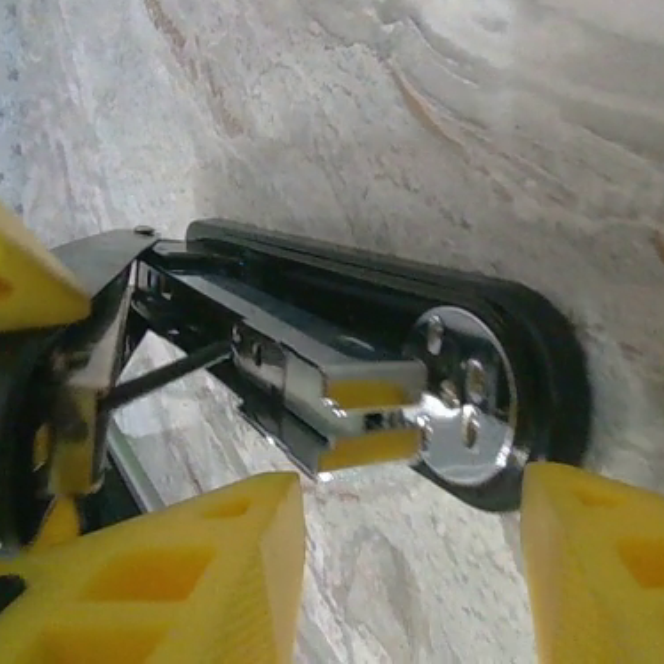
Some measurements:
State whether the fingertips appear to the right or left of the open metal magazine seen at (316, 384) in the image.
Right
Which way, left or right, should the chrome anvil seen at (460, 391) be dragged across the image to reach the open metal magazine seen at (316, 384)?
Left
